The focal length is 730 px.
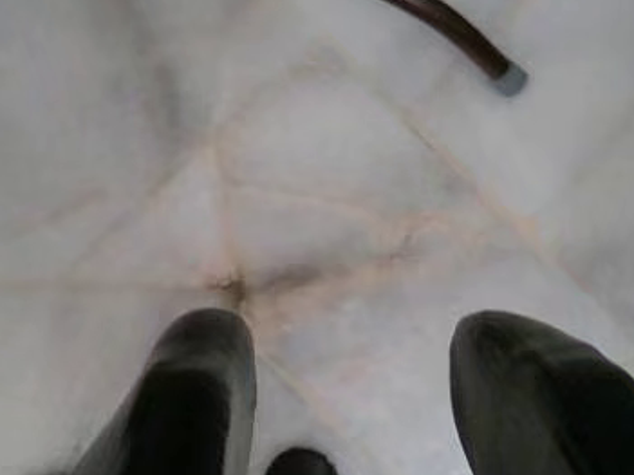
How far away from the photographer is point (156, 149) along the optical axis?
27.15 inches

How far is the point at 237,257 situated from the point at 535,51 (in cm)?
33.0

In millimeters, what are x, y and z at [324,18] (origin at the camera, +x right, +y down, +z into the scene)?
(5, -206, 707)

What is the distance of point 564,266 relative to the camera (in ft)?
2.162

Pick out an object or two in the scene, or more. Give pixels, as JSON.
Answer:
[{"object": "tiled floor", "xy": [29, 132]}]

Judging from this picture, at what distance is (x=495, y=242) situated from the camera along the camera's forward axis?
0.663m

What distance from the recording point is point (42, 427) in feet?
2.109

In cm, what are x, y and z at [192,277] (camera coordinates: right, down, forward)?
(-11.6, 3.7, 66.4)

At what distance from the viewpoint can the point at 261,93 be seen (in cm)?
69.6

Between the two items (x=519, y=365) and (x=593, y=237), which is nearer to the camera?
(x=519, y=365)

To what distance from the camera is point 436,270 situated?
0.660m

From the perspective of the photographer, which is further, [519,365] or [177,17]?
[177,17]

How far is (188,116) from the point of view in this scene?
0.695 meters

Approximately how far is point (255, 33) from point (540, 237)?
1.069 ft

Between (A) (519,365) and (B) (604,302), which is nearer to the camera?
(A) (519,365)

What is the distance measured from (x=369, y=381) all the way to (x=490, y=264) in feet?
0.489

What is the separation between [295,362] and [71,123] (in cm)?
31.9

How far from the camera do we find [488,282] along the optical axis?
0.657 meters
